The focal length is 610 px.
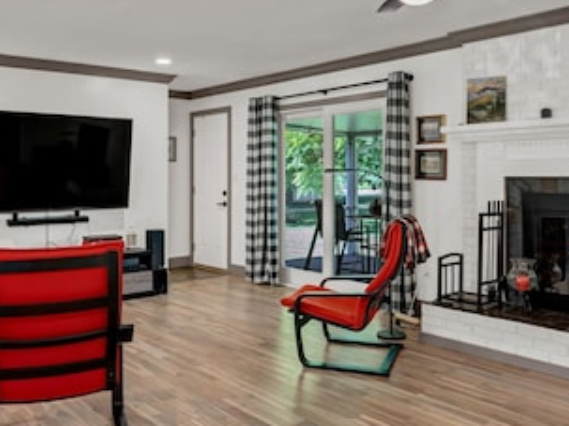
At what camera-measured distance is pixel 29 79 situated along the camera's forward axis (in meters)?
6.30

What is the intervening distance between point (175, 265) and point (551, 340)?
561 centimetres

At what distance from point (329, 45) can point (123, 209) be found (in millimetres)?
3005

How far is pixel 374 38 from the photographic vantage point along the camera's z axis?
5.58m

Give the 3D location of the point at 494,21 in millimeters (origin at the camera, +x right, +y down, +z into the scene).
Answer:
(1703, -1562, 4951)

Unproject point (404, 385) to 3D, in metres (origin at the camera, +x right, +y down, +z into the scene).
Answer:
(0.77, 1.10, 4.02)

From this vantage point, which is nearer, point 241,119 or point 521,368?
point 521,368

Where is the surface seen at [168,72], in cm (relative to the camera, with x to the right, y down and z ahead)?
(-138, -167, 710)

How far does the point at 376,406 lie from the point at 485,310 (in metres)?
1.50

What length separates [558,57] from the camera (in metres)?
4.69

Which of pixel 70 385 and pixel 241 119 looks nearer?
pixel 70 385

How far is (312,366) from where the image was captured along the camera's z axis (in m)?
4.34

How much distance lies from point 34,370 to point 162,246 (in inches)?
173

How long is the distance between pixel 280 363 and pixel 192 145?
5.00m

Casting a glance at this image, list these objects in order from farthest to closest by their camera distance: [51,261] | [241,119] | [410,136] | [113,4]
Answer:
[241,119] > [410,136] > [113,4] > [51,261]

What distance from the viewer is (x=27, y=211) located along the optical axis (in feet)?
20.0

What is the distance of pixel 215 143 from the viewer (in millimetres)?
8458

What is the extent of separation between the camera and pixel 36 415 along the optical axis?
3.51 metres

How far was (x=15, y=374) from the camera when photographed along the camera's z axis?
287 cm

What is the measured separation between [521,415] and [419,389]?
2.05 feet

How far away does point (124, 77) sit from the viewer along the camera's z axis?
697cm

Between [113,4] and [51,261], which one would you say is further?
[113,4]

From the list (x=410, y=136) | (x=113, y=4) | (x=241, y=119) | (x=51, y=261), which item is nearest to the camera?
(x=51, y=261)
